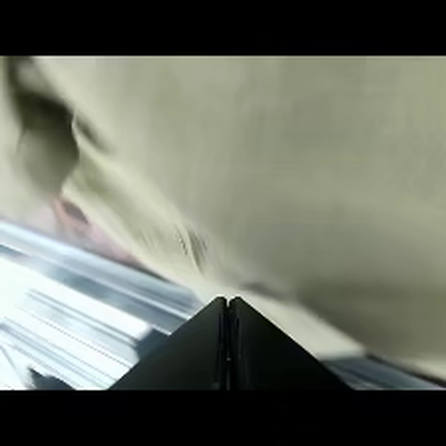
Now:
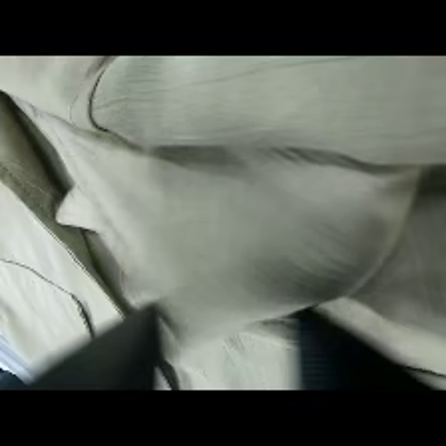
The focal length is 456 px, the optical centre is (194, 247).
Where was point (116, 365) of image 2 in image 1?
on the gripper
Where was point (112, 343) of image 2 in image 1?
on the gripper
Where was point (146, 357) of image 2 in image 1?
on the gripper
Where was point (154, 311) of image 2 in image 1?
on the gripper
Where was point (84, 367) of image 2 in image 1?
on the gripper
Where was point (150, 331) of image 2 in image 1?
on the gripper
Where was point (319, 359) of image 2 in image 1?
on the gripper
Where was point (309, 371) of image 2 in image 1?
on the gripper
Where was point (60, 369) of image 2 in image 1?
on the gripper
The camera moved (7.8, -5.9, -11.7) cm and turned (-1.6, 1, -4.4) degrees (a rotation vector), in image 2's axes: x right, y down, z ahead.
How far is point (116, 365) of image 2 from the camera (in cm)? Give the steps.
Same point in image 1: it moves with the camera, so can't triangulate
Estimated depth ≈ 12.0 cm
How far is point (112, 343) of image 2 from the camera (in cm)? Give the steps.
Same point in image 1: it moves with the camera, so can't triangulate
Estimated depth ≈ 12.9 cm
